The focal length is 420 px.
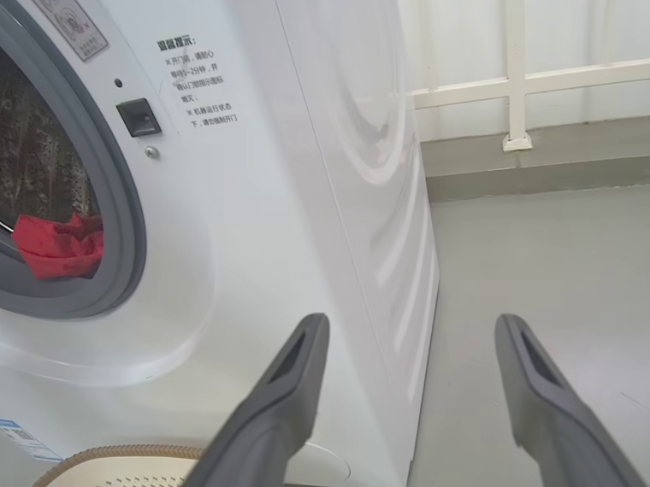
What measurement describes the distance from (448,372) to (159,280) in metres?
0.422

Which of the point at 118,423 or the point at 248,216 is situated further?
the point at 118,423

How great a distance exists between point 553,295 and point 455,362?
0.222 meters

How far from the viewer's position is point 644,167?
0.846 metres

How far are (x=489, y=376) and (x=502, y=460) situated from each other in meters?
0.134

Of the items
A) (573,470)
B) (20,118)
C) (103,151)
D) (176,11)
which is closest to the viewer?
(573,470)

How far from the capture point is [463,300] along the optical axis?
72.2 centimetres

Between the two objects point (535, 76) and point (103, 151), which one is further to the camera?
point (535, 76)

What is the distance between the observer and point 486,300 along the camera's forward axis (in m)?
0.703

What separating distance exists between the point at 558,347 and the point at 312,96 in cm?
51.2

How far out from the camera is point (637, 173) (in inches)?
33.76

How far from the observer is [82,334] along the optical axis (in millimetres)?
443

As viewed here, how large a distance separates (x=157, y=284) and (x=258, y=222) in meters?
0.141

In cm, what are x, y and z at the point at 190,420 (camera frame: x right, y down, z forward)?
(-14.2, 18.9, 45.3)

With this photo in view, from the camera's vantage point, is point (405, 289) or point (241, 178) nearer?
point (241, 178)

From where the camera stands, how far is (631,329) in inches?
21.56

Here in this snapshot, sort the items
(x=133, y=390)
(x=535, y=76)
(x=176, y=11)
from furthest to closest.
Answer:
(x=535, y=76), (x=133, y=390), (x=176, y=11)

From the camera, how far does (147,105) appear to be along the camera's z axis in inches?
10.90

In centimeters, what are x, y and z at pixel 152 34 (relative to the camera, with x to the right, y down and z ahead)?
(-8.3, -10.2, 23.4)

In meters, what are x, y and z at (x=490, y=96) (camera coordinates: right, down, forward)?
(0.414, -0.370, 1.045)

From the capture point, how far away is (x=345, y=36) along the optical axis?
0.356 meters

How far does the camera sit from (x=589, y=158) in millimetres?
900

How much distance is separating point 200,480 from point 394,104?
48.8 centimetres
